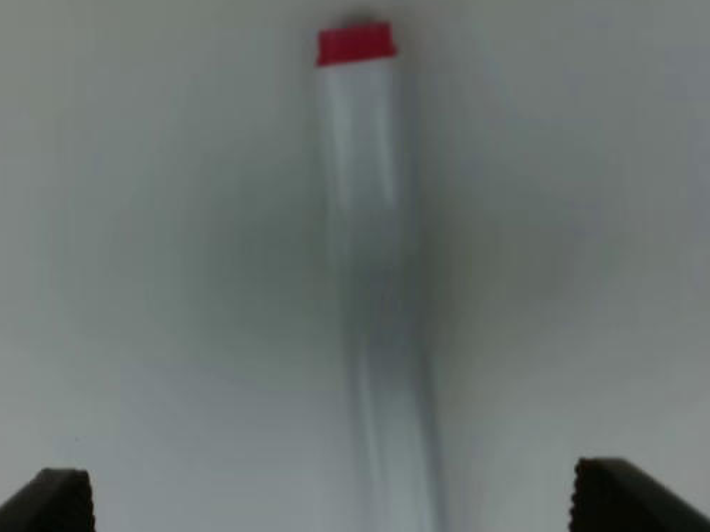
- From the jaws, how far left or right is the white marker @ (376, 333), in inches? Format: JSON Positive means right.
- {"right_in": 0.4}
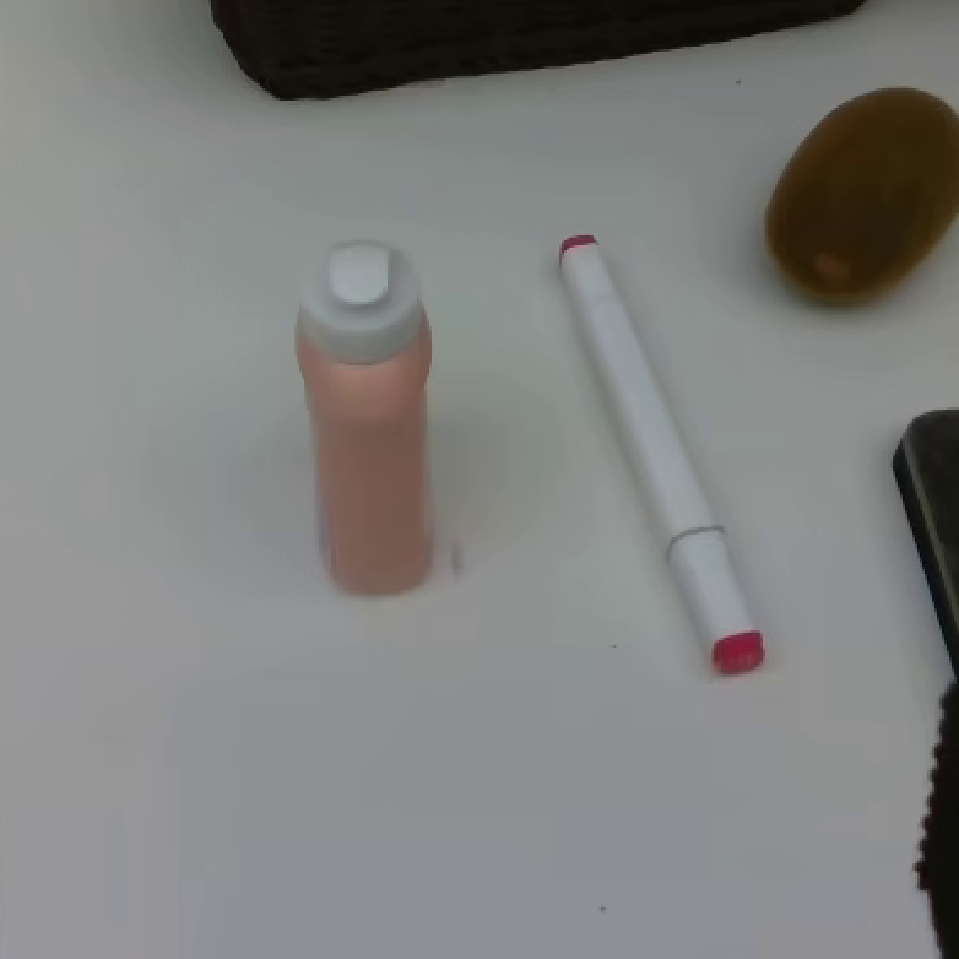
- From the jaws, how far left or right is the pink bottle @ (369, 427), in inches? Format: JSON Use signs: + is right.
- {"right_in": -0.5}
